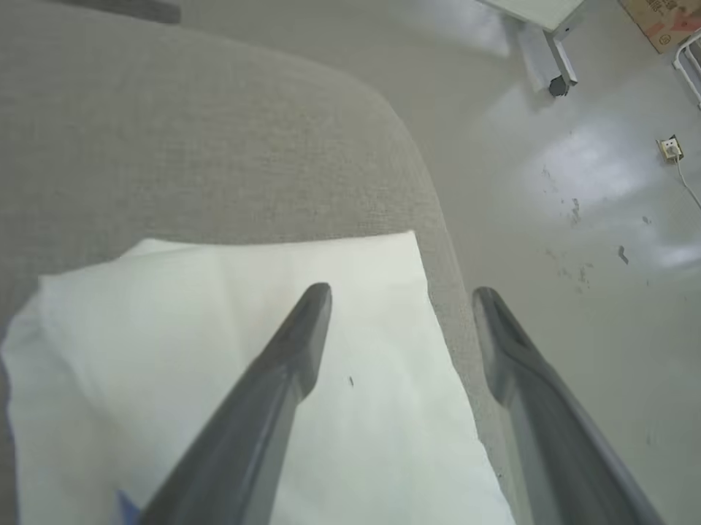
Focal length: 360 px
Operator: Tell me the distance from the camera to the spot at (551, 231). Reply in plain English.
Robot: It's about 95 cm away.
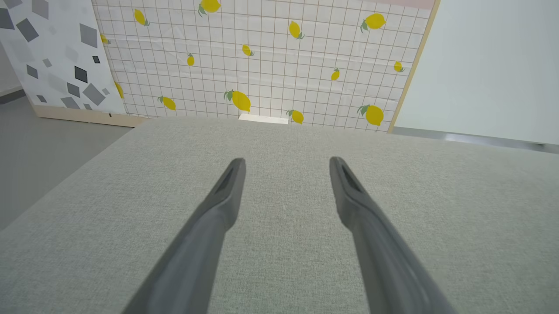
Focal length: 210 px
Operator: Tell me the distance from the camera to the spot at (160, 286). Reply in plain English.
Robot: It's about 5 cm away.
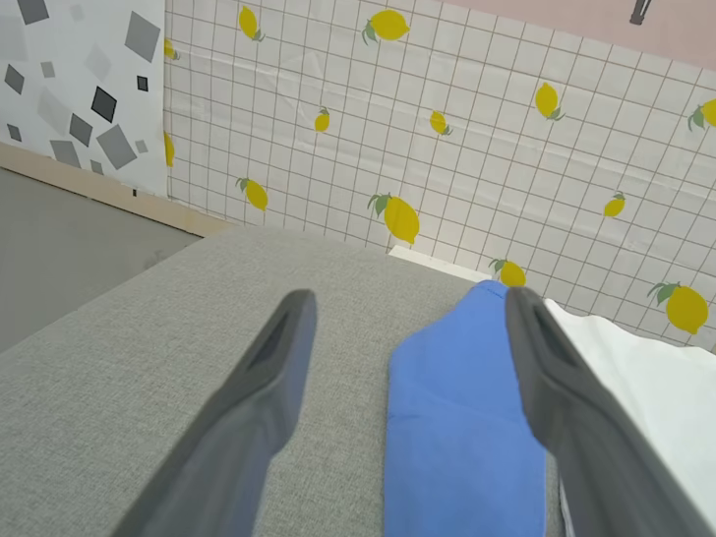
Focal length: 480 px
Operator: Tell me the distance from the camera to the spot at (23, 97). Reply in plain English.
Robot: It's about 127 cm away.
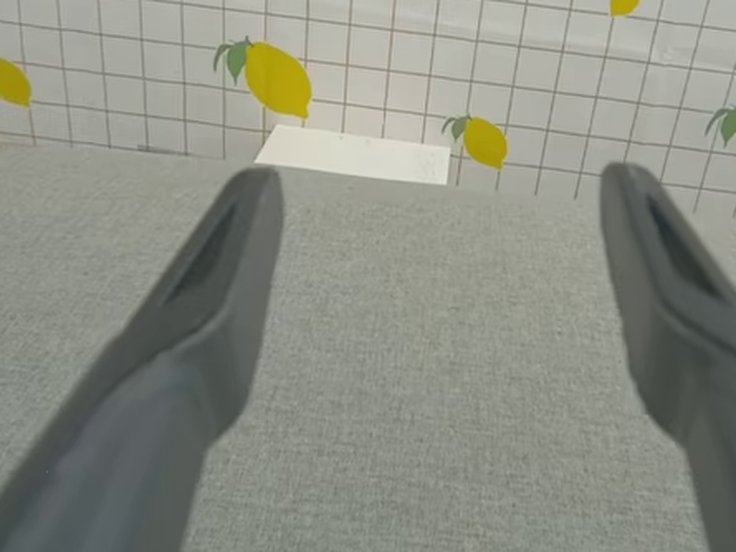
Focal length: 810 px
Operator: Tell me the distance from the camera to the spot at (482, 66). Reply in plain English.
Robot: It's about 92 cm away.
